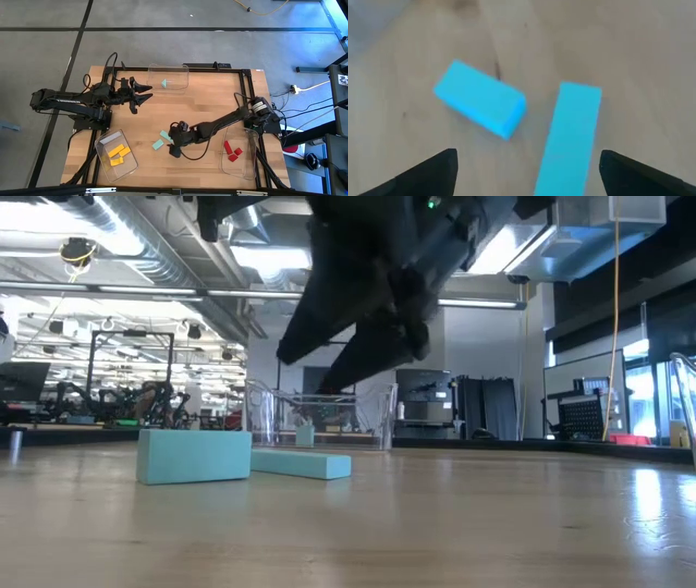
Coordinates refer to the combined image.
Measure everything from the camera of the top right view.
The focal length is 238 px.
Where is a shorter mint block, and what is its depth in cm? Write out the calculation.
Pixel: (480, 98)
Opposite edges: (443, 76), (520, 119)
Span in pixels = √((520 − 443)² + (119 − 76)²) = 88 px
True span ≈ 7.0 cm
Distance from the camera = focal length × true span ÷ span in pixels = 238 × 7.0 ÷ 88 = 18.9 cm
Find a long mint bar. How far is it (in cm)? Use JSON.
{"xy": [568, 148], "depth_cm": 16.6}
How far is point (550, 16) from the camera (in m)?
0.223
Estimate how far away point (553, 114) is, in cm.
19.0
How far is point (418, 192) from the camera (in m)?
0.075
